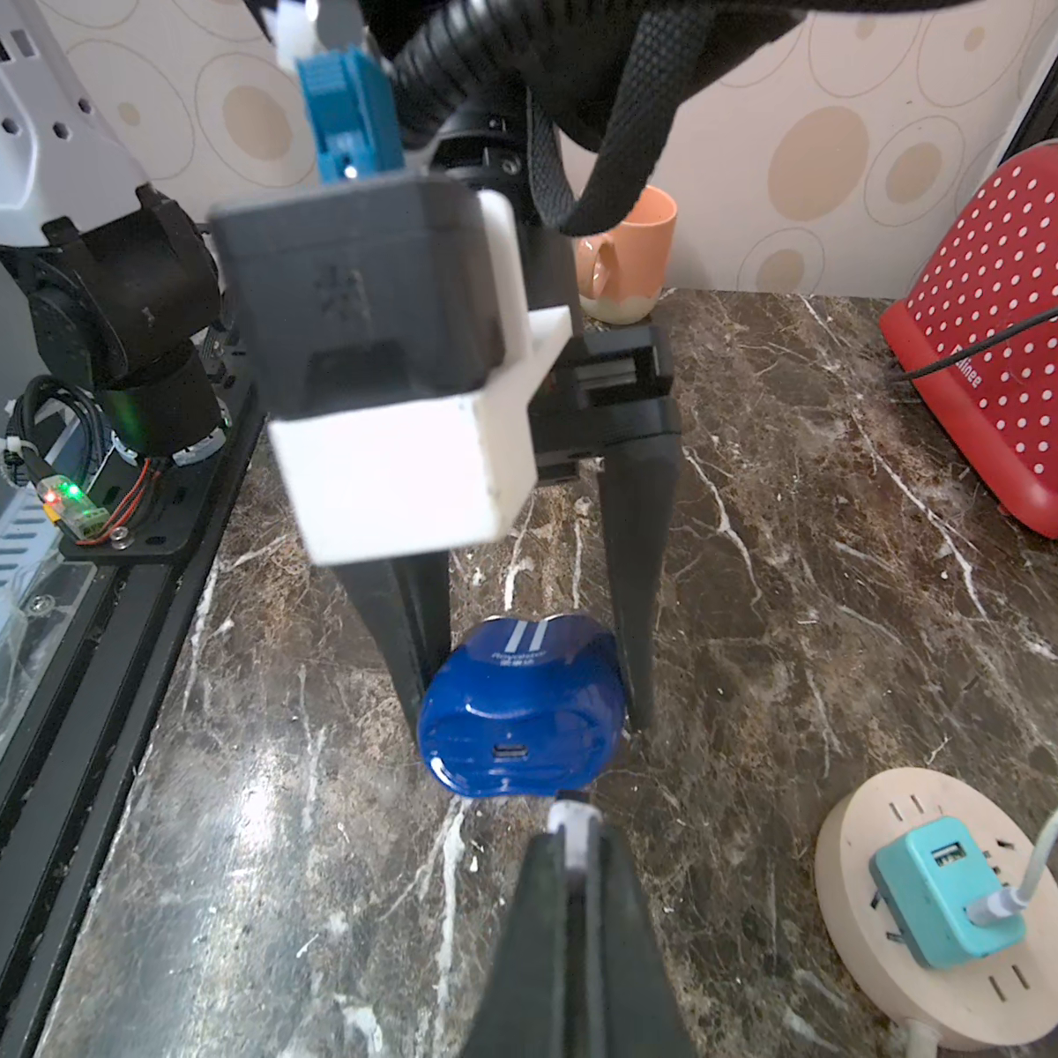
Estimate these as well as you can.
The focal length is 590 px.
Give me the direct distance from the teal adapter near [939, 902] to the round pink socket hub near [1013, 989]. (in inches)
The distance is about 3 in.
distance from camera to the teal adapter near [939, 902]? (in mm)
The teal adapter near [939, 902] sits about 214 mm away.
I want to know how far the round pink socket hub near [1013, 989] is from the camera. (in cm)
I'd estimate 24 cm.
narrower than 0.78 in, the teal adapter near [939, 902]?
no
